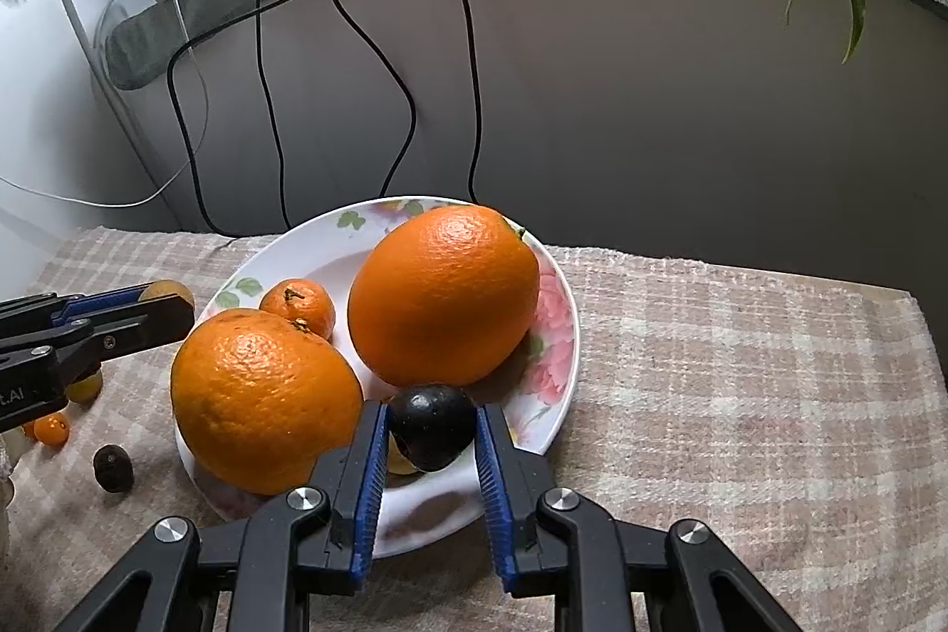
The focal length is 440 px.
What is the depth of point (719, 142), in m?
0.261
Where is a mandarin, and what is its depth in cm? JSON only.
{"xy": [299, 306], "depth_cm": 19.0}
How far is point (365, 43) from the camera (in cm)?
30.2
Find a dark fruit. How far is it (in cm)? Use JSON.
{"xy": [432, 427], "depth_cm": 11.1}
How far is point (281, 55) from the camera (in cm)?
32.8
